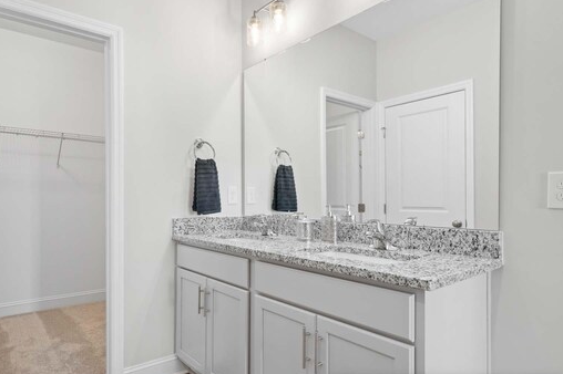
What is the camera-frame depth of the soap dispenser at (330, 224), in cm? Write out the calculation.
Opposite edges: (329, 205), (329, 243)
Real span across the line of sight ≈ 20.3 cm
Apparent span = 243 - 205 = 38 px
Focal length ≈ 380 px
Depth = focal length * real span / apparent span = 380 * 20.3 / 38 = 203.0 cm
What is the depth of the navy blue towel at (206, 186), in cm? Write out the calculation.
Opposite edges: (206, 158), (206, 214)
Real span across the line of sight ≈ 35.6 cm
Apparent span = 214 - 158 = 56 px
Depth = focal length * real span / apparent span = 380 * 35.6 / 56 = 241.6 cm
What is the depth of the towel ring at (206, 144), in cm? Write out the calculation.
Opposite edges: (193, 150), (215, 150)
Real span across the line of sight ≈ 14.7 cm
Apparent span = 215 - 193 = 22 px
Depth = focal length * real span / apparent span = 380 * 14.7 / 22 = 253.9 cm
